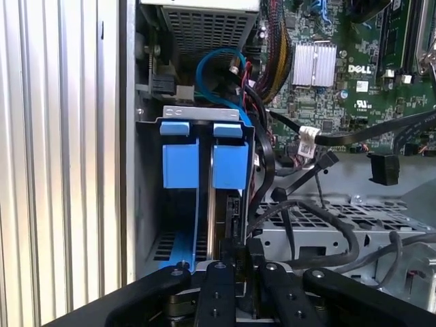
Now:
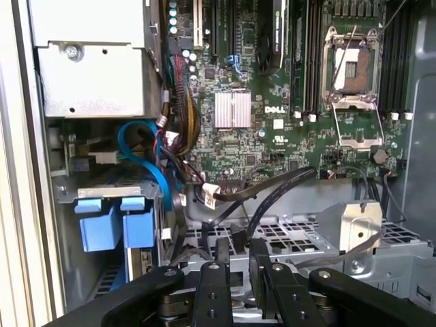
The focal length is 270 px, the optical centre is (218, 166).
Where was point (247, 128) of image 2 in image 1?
[327, 88]
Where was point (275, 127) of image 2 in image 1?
[358, 89]
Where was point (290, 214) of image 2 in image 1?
[364, 195]
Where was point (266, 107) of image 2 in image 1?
[350, 66]
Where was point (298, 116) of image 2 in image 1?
[391, 74]
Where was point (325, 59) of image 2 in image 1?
[425, 12]
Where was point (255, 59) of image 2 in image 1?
[343, 9]
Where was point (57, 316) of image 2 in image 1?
[126, 263]
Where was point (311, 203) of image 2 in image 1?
hidden
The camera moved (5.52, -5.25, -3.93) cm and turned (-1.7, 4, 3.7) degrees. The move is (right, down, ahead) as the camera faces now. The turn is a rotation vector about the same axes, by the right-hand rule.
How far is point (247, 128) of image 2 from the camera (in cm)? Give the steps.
Match in image 1: (327, 88)
Lens distortion: small
With the camera's turn undone = (327, 88) rotated by (1.7, -4, -3.7) degrees = (301, 75)
Disparity in x = 301 - 247 = 54 px
Pixels from centre = 301 - 218 = 83 px
Depth = (focal length * move right - pixels from centre * move ahead) / disparity = (270 * 5.52 - 83 * (-3.93)) / 54 = (1490.4 - (-326.19)) / 54 = 1816.59 / 54 = 33.6 cm
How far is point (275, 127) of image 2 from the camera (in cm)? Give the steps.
Match in image 1: (358, 89)
Lens distortion: small
With the camera's turn undone = (358, 89) rotated by (1.7, -4, -3.7) degrees = (331, 75)
Disparity in x = 331 - 275 = 56 px
Pixels from centre = 331 - 218 = 113 px
Depth = (focal length * move right - pixels from centre * move ahead) / disparity = (270 * 5.52 - 113 * (-3.93)) / 56 = (1490.4 - (-444.09)) / 56 = 1934.49 / 56 = 34.5 cm
